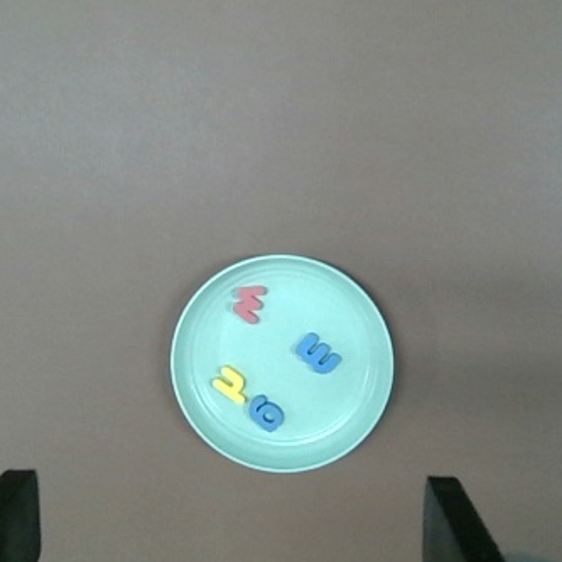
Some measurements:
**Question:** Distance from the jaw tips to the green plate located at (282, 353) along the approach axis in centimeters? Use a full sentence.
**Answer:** To be level with the green plate, the gripper must still advance 43.5 cm.

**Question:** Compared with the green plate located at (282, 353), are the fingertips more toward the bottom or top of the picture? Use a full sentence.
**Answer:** The fingertips are closer to the bottom edge than the green plate located at (282, 353).

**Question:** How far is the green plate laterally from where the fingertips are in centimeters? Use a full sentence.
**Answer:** The lateral move that lines the hand up with the green plate is 1.6 cm to the right.

